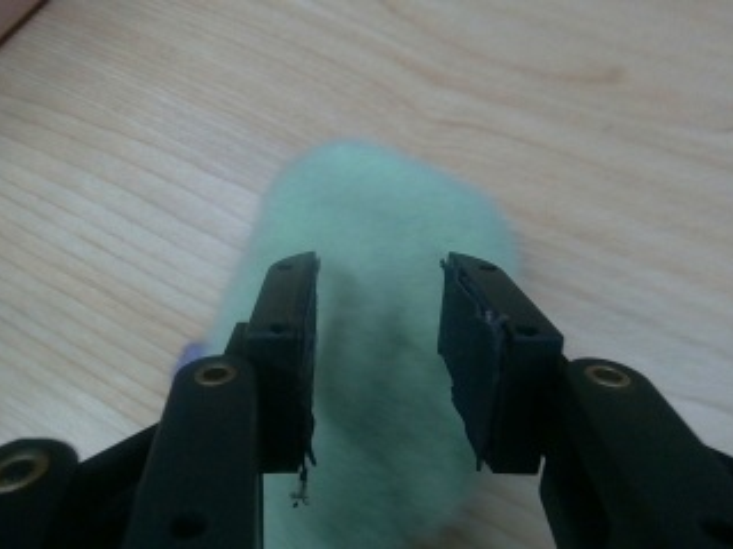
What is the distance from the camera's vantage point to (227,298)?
13.7 cm

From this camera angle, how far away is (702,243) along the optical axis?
14.7cm

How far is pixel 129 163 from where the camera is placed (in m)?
0.156

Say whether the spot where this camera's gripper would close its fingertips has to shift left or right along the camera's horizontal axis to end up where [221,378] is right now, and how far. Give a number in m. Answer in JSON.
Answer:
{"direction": "left", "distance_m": 0.021}

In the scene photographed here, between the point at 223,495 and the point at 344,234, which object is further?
the point at 344,234

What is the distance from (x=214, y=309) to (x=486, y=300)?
81 mm

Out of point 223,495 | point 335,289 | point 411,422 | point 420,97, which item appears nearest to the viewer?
point 223,495

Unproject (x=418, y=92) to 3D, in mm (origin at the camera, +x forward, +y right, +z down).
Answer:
(169, 17, -62)

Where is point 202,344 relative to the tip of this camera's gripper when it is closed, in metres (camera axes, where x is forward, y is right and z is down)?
(0.019, -0.045, 0.012)

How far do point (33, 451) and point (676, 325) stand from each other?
14.5 centimetres

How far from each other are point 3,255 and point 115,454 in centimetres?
11.5

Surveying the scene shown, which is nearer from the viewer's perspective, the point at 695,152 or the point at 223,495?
the point at 223,495

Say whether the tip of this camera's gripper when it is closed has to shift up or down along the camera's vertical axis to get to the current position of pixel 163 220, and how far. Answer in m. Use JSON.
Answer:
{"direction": "up", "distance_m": 0.023}

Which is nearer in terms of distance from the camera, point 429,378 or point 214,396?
point 214,396

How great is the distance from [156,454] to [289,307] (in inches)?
1.27

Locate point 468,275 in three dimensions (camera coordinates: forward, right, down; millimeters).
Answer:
(92, 18, 0)

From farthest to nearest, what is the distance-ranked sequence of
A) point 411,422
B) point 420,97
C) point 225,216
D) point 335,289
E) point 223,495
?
point 420,97
point 225,216
point 335,289
point 411,422
point 223,495

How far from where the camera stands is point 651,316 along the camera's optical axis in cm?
13.7

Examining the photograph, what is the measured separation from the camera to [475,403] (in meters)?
0.082

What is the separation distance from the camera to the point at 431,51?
178mm

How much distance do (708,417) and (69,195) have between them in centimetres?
18.8

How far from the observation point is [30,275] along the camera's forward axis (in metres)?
0.139

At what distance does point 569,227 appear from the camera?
14.8cm

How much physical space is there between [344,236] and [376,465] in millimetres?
62

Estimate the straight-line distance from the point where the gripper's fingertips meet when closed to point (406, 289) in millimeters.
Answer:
16

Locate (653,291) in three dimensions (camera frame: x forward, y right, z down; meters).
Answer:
(0.140, 0.078, 0.005)

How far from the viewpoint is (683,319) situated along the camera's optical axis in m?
0.137
